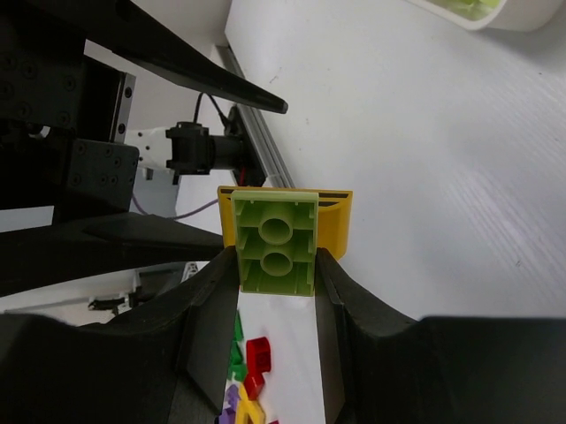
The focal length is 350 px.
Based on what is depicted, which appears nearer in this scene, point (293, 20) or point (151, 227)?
point (151, 227)

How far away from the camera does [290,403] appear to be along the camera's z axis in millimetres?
544

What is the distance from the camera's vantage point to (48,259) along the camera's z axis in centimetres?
13.1

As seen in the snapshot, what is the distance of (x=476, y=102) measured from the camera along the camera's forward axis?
26.4 centimetres

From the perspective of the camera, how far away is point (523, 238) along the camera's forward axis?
0.785 ft

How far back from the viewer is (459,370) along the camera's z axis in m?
0.031

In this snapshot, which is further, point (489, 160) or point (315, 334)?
point (315, 334)

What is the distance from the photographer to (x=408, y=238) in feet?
1.077

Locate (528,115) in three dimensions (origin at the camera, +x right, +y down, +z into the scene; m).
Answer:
(0.161, -0.064, 0.233)

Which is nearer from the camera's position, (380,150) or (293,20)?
(380,150)

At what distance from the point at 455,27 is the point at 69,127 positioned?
0.283 meters

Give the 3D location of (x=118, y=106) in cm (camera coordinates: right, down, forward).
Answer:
(-9.2, -5.5, 18.4)

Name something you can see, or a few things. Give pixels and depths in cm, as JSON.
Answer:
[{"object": "lime brick", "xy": [276, 243], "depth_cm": 13.1}]

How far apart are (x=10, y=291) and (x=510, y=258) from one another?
0.941 feet

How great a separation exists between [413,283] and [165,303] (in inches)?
11.17

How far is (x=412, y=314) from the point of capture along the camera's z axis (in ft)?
1.072

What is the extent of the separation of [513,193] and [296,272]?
0.620ft

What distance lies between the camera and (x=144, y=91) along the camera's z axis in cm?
79.9
